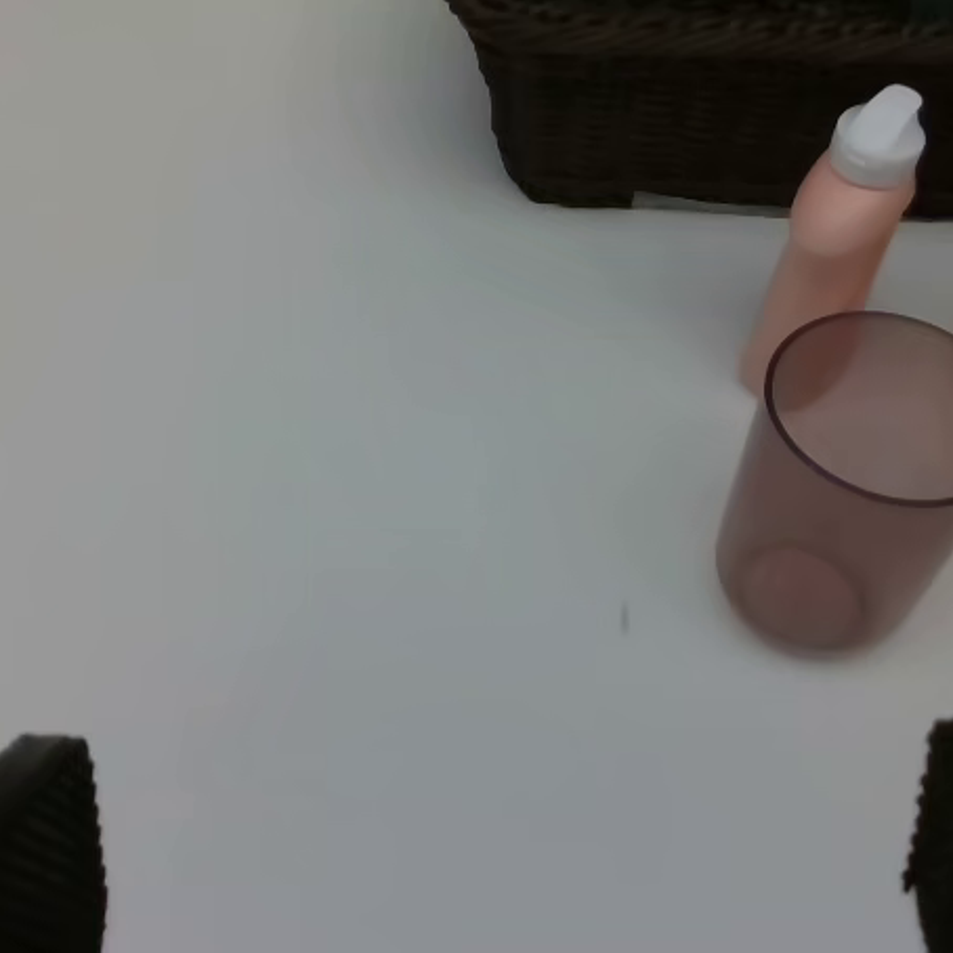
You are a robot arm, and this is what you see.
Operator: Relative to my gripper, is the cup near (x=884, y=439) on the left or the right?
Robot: right
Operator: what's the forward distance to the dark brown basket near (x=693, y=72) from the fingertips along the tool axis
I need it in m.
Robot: 0.371 meters
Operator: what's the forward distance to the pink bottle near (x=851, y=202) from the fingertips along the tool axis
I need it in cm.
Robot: 30.0 centimeters
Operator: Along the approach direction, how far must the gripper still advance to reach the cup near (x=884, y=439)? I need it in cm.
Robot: 24.9 centimeters
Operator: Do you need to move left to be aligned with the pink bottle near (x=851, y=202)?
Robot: no
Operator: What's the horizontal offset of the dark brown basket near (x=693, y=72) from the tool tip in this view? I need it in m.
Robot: right by 0.078 meters
